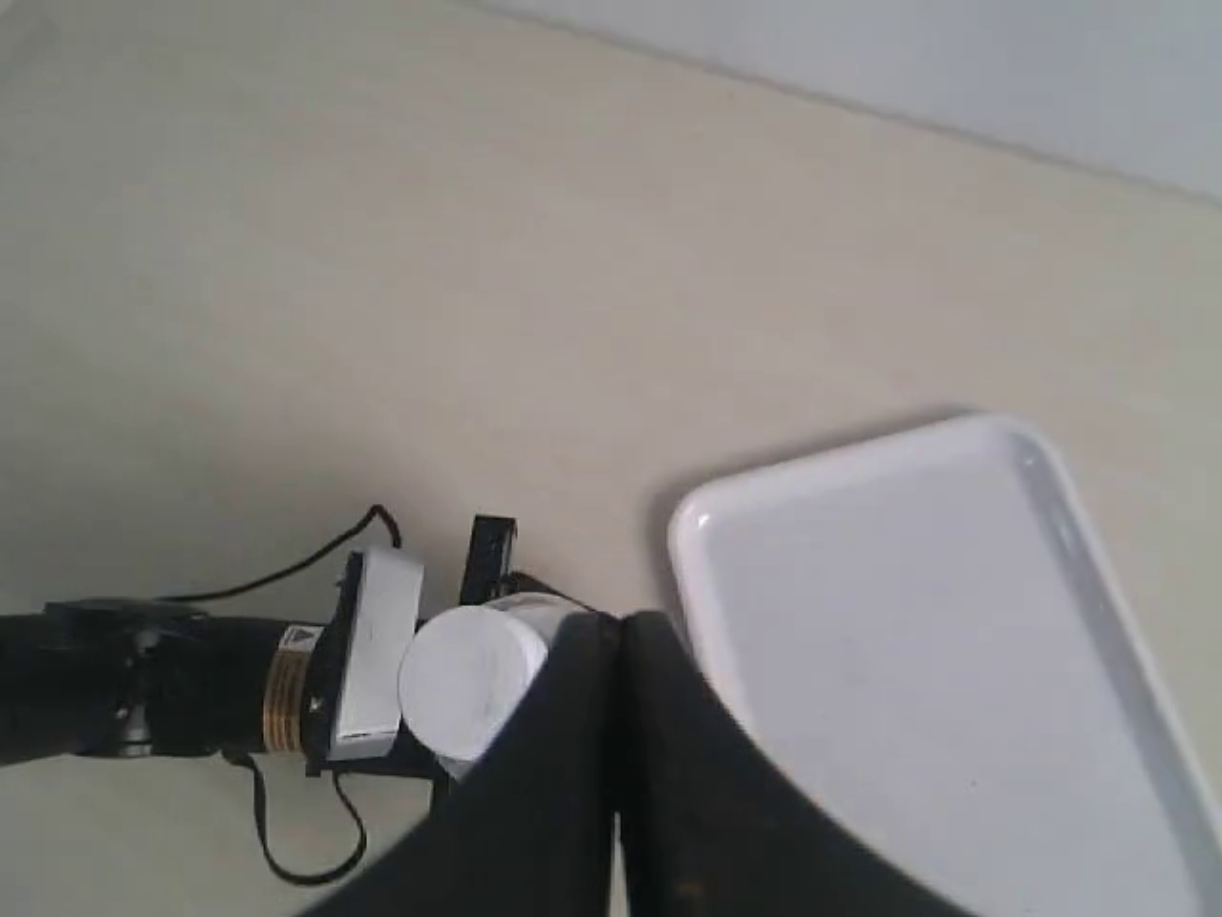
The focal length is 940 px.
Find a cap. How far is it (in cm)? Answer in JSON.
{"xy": [472, 682], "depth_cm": 27.4}
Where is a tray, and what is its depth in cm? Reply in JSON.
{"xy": [915, 650], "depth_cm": 45.3}
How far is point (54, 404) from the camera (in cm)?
59.5
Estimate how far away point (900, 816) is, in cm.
42.9
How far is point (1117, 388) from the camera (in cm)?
48.4
